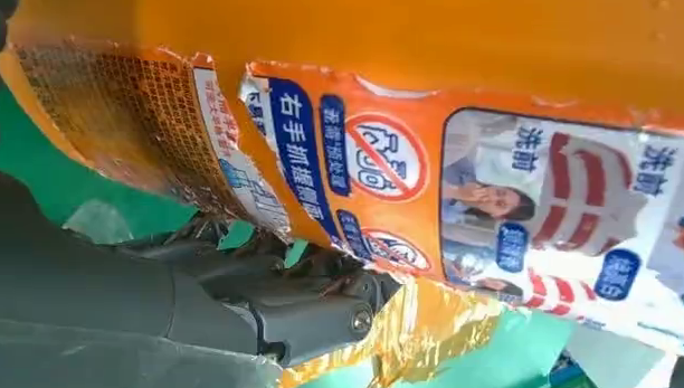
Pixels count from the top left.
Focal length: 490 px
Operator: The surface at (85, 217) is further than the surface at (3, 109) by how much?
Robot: About 0.046 meters.
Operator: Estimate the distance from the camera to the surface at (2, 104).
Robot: About 0.200 meters.
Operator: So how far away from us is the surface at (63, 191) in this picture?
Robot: About 0.237 meters.
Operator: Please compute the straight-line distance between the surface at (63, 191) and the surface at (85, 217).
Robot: About 0.018 meters.
